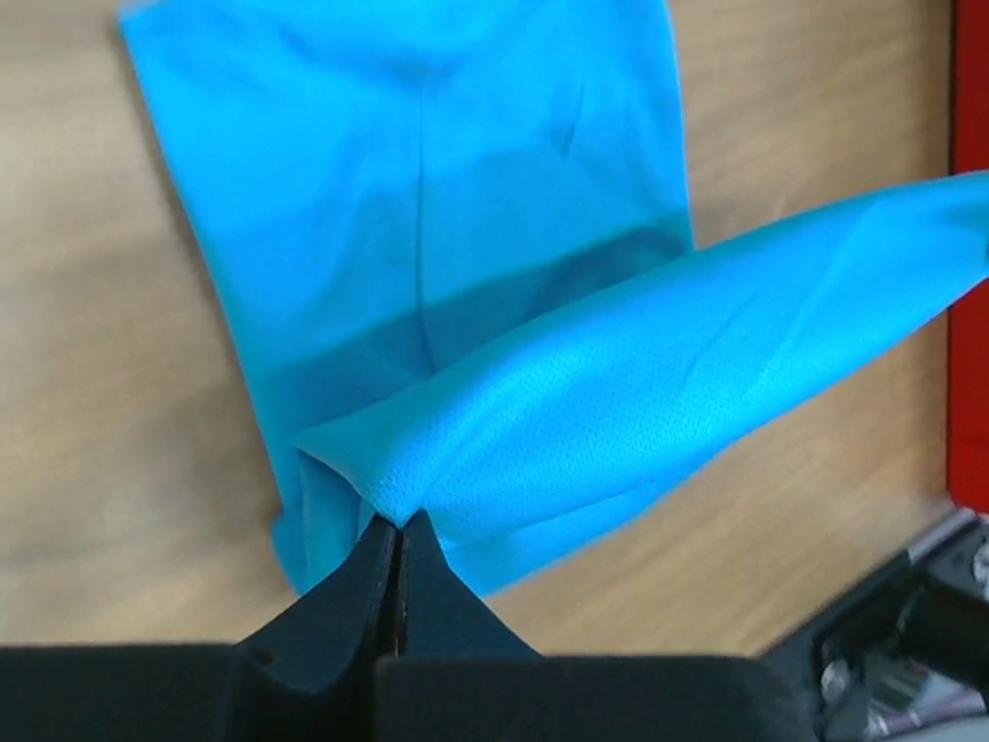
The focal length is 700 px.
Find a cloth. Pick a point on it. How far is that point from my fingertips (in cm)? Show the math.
Where the fingertips would meet: pixel (400, 523), depth: about 14.9 cm
Cloth: pixel (432, 189), depth: about 25.5 cm
Ahead = object depth - fingertip depth = 25.5 - 14.9 = 10.6 cm
Right of the fingertips: about 0.7 cm
Down from the fingertips: about -10.8 cm
Straight-line distance = sqrt(ahead^2 + right^2 + down^2) = sqrt(10.6^2 + 0.7^2 + (-10.8)^2) = 15.1 cm
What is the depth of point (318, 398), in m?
0.250
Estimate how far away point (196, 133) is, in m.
0.214
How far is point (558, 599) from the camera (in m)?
0.341
